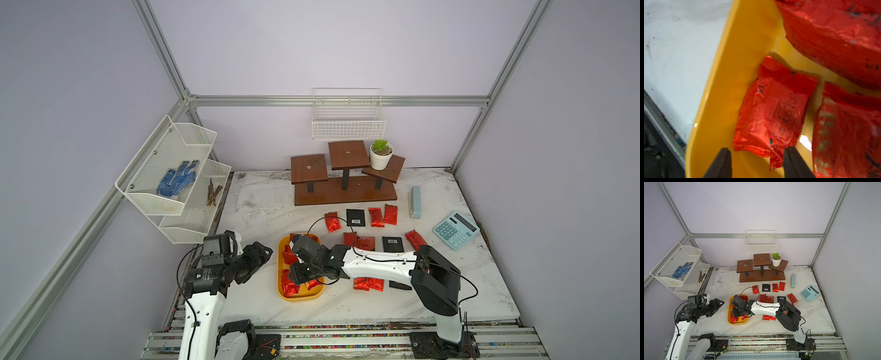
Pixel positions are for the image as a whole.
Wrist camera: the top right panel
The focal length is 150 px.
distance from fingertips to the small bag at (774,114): 0.043 metres
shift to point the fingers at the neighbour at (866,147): right by 0.070 metres; up by 0.002 metres
